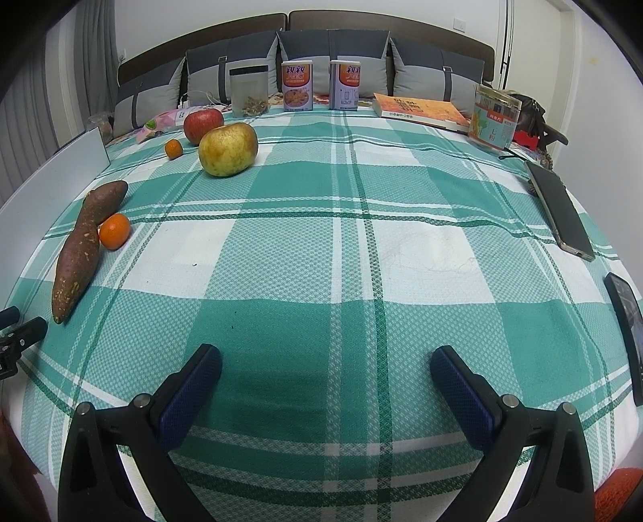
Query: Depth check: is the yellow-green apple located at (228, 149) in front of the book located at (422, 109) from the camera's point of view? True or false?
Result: true
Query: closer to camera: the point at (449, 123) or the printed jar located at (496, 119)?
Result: The printed jar located at (496, 119) is closer to the camera.
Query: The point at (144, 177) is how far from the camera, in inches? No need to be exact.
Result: Looks like 10 inches.
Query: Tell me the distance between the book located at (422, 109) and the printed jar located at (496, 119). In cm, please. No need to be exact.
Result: Approximately 18 centimeters.
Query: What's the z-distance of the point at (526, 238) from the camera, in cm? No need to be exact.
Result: Roughly 18 centimeters.
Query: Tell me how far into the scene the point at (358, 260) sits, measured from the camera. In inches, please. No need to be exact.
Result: Around 6 inches.
